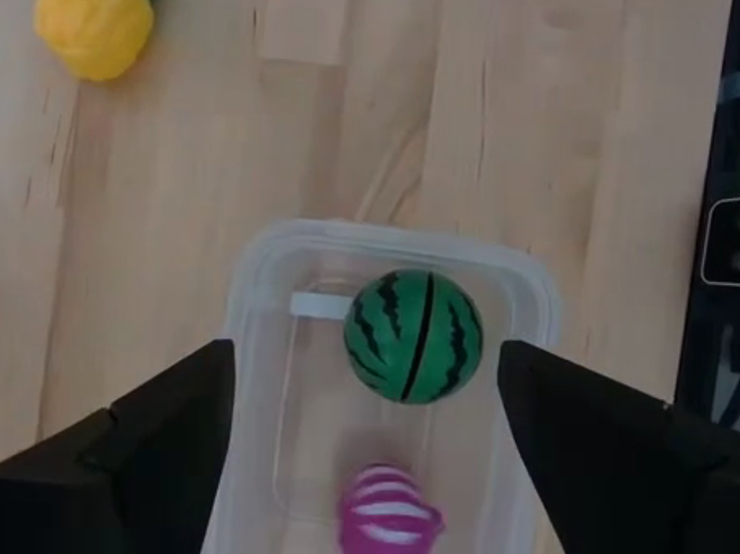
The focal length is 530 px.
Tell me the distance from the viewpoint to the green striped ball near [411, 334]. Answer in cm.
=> The depth is 21.6 centimeters.
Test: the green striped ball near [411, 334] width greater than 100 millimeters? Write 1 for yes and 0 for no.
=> 0
